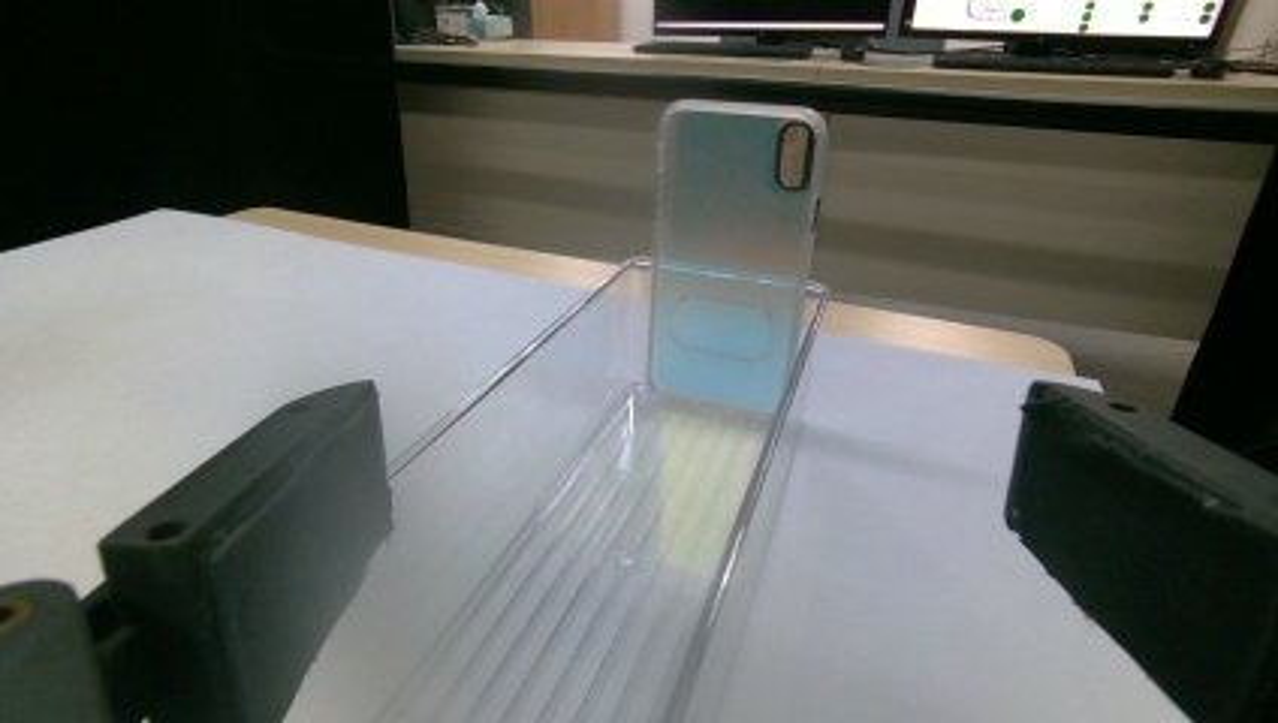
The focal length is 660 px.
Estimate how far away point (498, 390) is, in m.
0.225
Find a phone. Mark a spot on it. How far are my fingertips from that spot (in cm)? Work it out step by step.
Where the fingertips would meet: pixel (690, 398), depth ≈ 11.2 cm
Phone: pixel (739, 149), depth ≈ 28.2 cm
Forward = object depth - fingertip depth = 28.2 - 11.2 = 17.0 cm
Right of the fingertips ≈ 3.5 cm
Down from the fingertips ≈ -9.8 cm
Distance = √(forward² + right² + down²) = √(17.0² + 3.5² + (-9.8)²) = 19.9 cm
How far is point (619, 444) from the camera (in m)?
0.314
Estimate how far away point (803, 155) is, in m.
0.274
